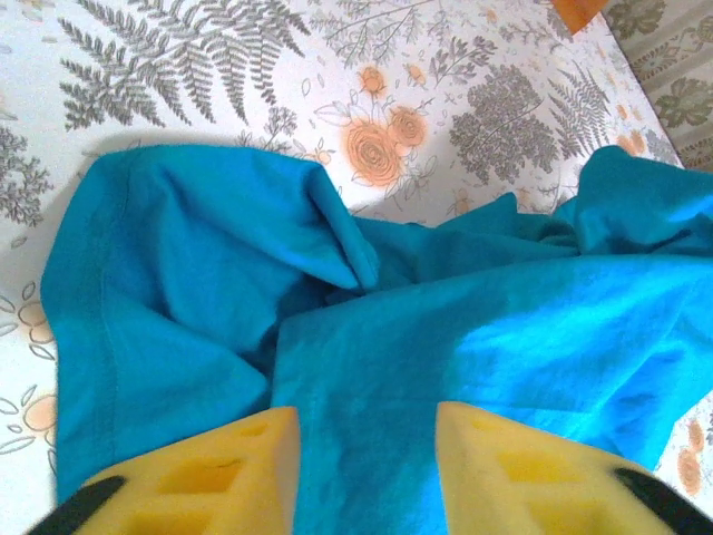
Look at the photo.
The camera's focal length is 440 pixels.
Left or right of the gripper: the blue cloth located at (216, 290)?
left
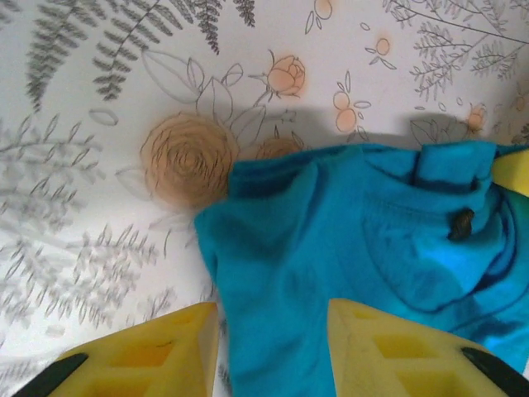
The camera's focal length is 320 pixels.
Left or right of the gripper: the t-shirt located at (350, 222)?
right
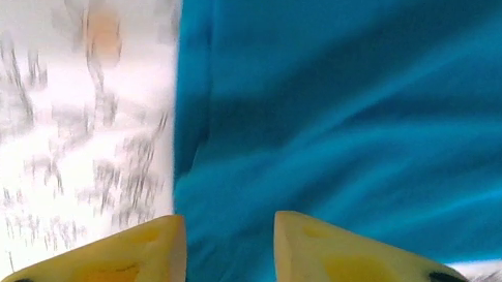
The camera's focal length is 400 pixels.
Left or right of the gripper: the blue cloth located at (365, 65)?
right
